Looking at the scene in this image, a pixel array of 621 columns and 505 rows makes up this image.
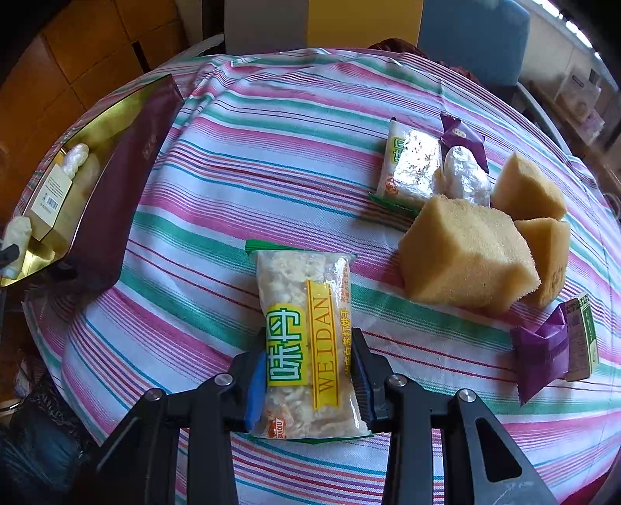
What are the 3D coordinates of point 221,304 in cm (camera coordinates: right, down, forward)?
(-5.2, 1.9, 13.3)

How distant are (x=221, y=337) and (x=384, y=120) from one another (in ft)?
0.786

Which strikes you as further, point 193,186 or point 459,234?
point 193,186

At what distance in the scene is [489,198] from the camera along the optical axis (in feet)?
0.429

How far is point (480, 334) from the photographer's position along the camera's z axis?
121mm

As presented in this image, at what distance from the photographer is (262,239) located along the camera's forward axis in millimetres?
150

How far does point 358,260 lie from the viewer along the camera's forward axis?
143 mm

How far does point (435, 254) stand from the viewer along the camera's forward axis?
0.101 metres

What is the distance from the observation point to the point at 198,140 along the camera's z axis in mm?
182

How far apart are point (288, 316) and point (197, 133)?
7.78 inches

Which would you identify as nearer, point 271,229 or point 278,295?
point 278,295

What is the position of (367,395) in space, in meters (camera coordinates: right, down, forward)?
(0.020, 0.043, 0.073)

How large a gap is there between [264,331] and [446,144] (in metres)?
0.208

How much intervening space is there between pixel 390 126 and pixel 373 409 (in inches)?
8.10

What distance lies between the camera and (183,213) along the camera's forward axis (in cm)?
15.7

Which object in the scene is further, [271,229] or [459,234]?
[271,229]

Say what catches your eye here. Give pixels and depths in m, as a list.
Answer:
- snack packet (307, 342): 0.101 m

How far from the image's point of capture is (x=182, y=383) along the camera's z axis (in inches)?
4.49
